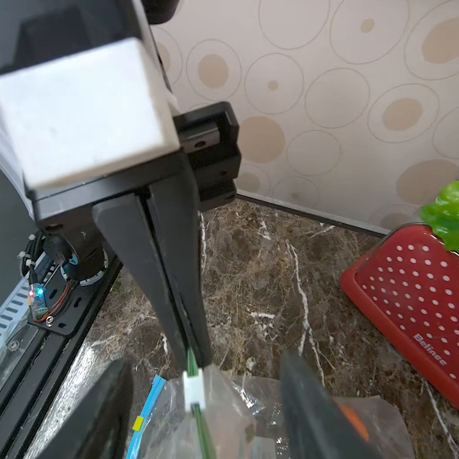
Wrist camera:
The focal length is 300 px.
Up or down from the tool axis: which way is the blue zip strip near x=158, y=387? down
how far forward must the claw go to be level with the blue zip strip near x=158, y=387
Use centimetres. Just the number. 18.0
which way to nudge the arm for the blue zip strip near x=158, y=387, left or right left
